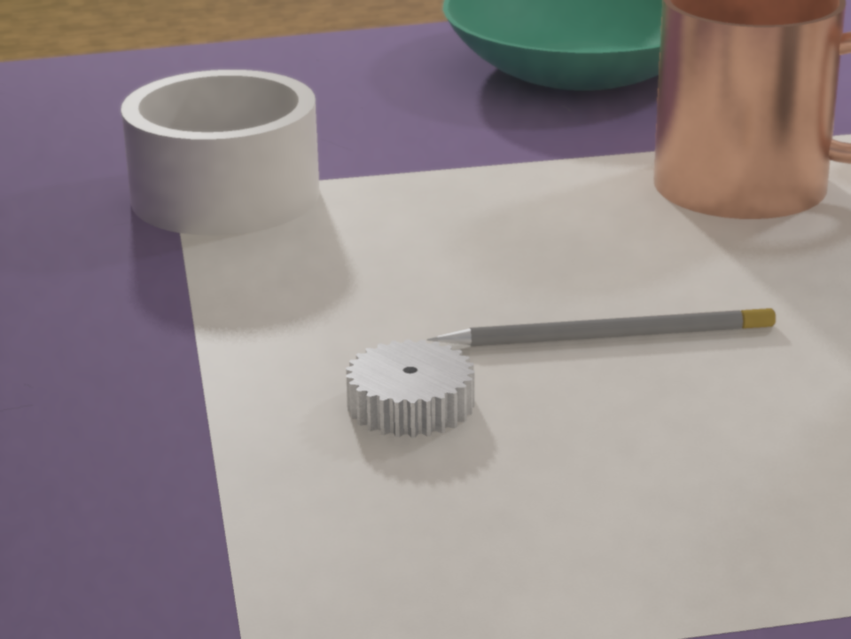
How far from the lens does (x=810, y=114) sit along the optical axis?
0.806 meters

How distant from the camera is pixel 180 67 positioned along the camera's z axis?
1.021 meters

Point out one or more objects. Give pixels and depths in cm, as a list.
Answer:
- gear [410,388]: 65.8 cm

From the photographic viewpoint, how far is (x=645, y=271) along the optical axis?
776 millimetres

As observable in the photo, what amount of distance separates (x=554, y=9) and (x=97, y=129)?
0.955 feet

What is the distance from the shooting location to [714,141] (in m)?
0.810

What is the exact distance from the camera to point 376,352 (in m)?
0.682

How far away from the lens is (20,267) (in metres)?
0.789

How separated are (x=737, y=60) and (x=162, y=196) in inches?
10.61

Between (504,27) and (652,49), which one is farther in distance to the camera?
(504,27)

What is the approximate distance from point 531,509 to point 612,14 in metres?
0.510

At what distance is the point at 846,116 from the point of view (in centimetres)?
93.7

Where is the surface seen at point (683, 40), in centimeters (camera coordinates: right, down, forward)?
(11.8, -12.7, 80.2)

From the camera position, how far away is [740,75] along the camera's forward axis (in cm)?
79.1

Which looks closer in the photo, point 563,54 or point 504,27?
point 563,54

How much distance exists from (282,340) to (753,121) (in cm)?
24.3

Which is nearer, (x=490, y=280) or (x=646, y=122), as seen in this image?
(x=490, y=280)

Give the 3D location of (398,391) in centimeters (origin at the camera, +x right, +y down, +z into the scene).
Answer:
(-1.0, 2.7, 65.5)
